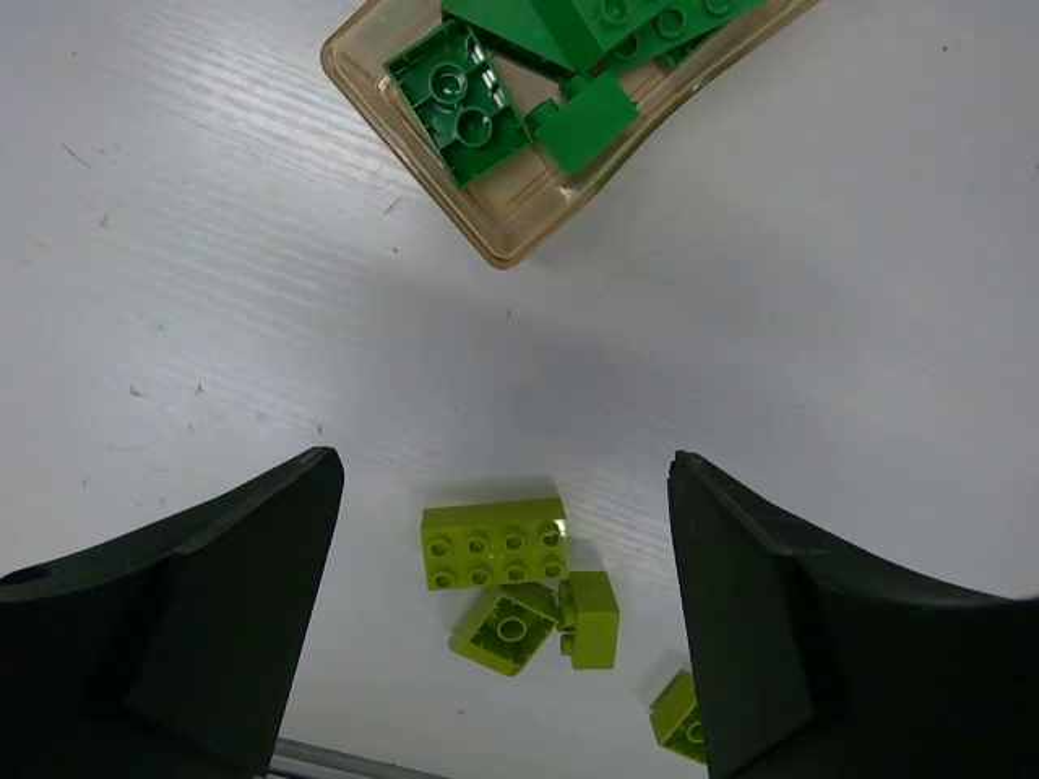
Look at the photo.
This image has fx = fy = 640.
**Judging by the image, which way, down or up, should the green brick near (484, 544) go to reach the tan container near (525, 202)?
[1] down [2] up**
2

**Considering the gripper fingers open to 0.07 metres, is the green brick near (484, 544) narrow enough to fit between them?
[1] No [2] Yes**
2

